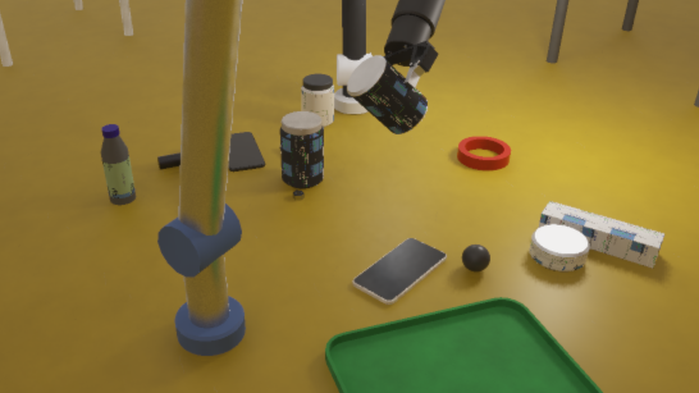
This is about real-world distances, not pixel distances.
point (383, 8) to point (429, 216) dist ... 49.2 inches.
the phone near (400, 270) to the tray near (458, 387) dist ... 9.2 inches.
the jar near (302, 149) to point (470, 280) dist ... 15.0 inches.
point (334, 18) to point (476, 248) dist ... 51.7 inches.
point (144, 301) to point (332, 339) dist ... 11.7 inches.
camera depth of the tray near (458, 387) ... 34.1 inches.
